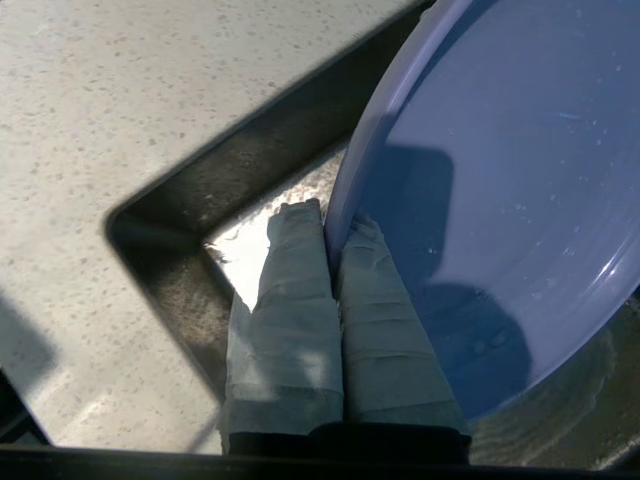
Is the surface at x=30, y=89 farther from the camera than the surface at x=561, y=385, or is it the other way around?
A. the surface at x=30, y=89 B. the surface at x=561, y=385
-> B.
How distant is the surface at x=561, y=385 from the surface at x=114, y=45?
A. 58.2 centimetres B. 100.3 centimetres
-> A.
How far from the surface at x=30, y=89 is the surface at x=213, y=91?
A. 19.7 centimetres B. 11.9 centimetres
-> B.
Find the distance between the surface at x=150, y=326 and the camera.
A. 26.5 centimetres B. 49.8 centimetres
-> A.
In this picture, how far from the camera is the surface at x=114, y=45?
A. 77.9 centimetres B. 132.1 centimetres C. 27.0 centimetres D. 45.9 centimetres
-> C.
Work out how far the surface at x=213, y=91 is from the camera's viewpoint.
A. 12.5 centimetres B. 27.5 centimetres
-> B.
From this vantage point, how far off is the surface at x=11, y=317?
A. 12.3 centimetres B. 25.1 centimetres
-> B.
Say the depth of the surface at x=57, y=152.
A. 46.0 centimetres B. 26.2 centimetres C. 80.7 centimetres D. 141.4 centimetres
-> B.
